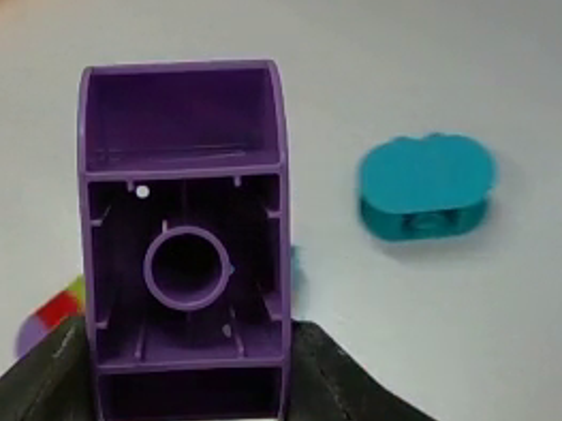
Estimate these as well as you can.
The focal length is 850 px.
### For an observer way out past the rounded teal lego seen at (422, 184) and the purple lego seen at (180, 142), facing the camera, which would be the foreground object, the purple lego seen at (180, 142) or the rounded teal lego seen at (422, 184)?
the rounded teal lego

### Does the rounded teal lego seen at (422, 184) fail to be nearer the lens than the purple lego seen at (180, 142)?
yes

### When the wrist drifts left in the image from above the rounded teal lego seen at (422, 184), is it going toward or away from the purple lego seen at (180, 142)?
toward

### Knock the purple lego seen at (180, 142) into the rounded teal lego seen at (422, 184): which way does the rounded teal lego seen at (422, 184) go on camera, left or right?
right

